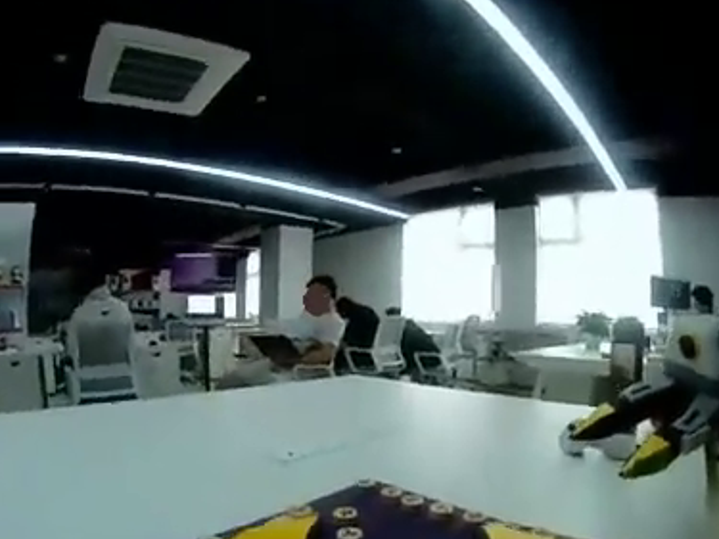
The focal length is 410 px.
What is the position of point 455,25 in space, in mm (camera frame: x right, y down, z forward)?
(556, -1568, 2175)

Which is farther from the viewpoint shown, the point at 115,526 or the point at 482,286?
the point at 482,286

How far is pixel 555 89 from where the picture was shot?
2321 millimetres

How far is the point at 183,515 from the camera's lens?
0.365 metres

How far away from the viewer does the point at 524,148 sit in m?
4.024

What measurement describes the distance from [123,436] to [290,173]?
4.429 metres

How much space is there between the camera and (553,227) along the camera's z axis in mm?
4795

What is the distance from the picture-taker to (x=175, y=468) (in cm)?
50.2

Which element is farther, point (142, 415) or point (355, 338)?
point (355, 338)

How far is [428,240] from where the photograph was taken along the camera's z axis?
6.025 m

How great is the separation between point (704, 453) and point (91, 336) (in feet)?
9.654

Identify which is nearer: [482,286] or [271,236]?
[482,286]

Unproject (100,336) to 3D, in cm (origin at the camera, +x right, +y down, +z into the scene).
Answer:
(-171.1, 35.7, 225.0)

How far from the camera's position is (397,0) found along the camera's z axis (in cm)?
197.0

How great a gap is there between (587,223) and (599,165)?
0.826m

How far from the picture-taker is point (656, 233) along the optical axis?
12.604 feet

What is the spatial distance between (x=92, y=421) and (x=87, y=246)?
5.327 meters

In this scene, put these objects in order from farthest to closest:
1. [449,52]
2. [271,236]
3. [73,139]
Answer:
[271,236], [73,139], [449,52]

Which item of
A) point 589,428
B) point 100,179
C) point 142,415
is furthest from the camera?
point 100,179

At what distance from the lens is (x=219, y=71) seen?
2.217 m

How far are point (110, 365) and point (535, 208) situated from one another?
499.6 cm

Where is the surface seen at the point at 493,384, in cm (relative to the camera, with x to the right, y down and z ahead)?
(169.4, 141.8, 475.1)

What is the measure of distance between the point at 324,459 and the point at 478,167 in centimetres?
457.0
